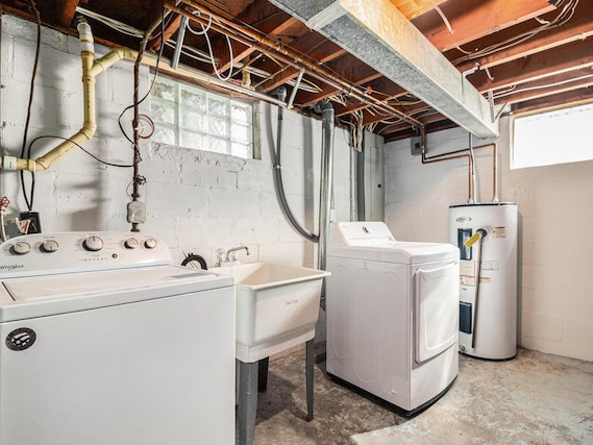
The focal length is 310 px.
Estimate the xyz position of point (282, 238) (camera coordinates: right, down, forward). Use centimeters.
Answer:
(-11, 13, 259)

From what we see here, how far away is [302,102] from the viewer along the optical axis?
2.63 metres

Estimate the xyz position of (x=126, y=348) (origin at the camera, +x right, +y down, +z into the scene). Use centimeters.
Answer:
(-53, 39, 96)

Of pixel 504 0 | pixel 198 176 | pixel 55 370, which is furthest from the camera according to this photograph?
pixel 198 176

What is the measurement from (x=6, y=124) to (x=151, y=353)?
4.34ft

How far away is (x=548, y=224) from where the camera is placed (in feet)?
8.87

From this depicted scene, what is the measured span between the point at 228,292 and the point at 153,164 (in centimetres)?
109

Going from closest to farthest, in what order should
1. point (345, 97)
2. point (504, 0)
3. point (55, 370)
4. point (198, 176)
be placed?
point (55, 370)
point (504, 0)
point (198, 176)
point (345, 97)

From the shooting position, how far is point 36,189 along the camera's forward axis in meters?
1.48

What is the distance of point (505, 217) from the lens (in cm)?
259

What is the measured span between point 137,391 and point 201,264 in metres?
1.05

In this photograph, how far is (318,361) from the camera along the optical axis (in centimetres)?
262

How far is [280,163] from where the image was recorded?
101 inches

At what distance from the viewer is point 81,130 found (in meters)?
1.48

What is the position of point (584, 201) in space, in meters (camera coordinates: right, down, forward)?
(2.28, -0.17, 2.56)

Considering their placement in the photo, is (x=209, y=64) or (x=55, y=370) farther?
(x=209, y=64)

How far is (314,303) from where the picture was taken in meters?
1.77

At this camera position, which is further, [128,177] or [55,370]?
[128,177]

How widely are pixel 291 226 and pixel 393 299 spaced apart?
106 cm

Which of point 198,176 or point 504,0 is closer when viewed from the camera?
point 504,0

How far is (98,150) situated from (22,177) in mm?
369

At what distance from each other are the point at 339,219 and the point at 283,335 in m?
1.66

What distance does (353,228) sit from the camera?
2375 millimetres
